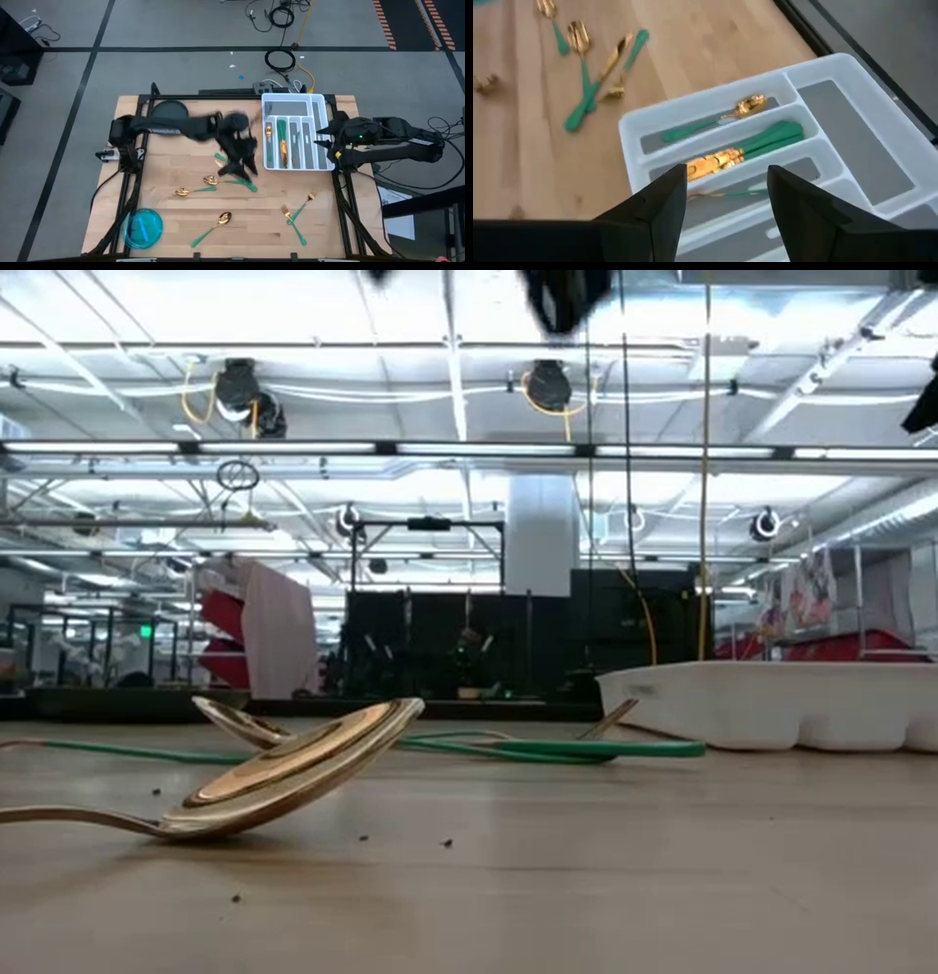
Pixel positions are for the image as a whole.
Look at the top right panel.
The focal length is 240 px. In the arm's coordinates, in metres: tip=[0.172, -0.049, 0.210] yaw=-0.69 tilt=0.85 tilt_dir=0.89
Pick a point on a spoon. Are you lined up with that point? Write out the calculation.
Spoon: pixel (749, 106)
Spot straight below the gripper: (718, 225)
Gap right in the picture ≈ 0.052 m
Gap up in the picture ≈ 0.176 m
Picture right, in the arm's axes = (cos(yaw), sin(yaw)) = (cos(-0.69), sin(-0.69)) = (0.771, -0.637)
Picture up, in the arm's axes = (-sin(yaw), cos(yaw)) = (0.637, 0.771)
Move = gap right * picture right + gap up * picture up = 0.052 * (0.771, -0.637) + 0.176 * (0.637, 0.771) = (0.152, 0.103) m
Goal = tip + move = (0.172, -0.049) + (0.152, 0.103) = (0.324, 0.054) m
Length of the move = sqrt(0.152^2 + 0.103^2) = 0.184 m
Lined up (within 0.02 m)? 0.184 >= 0.02, so no
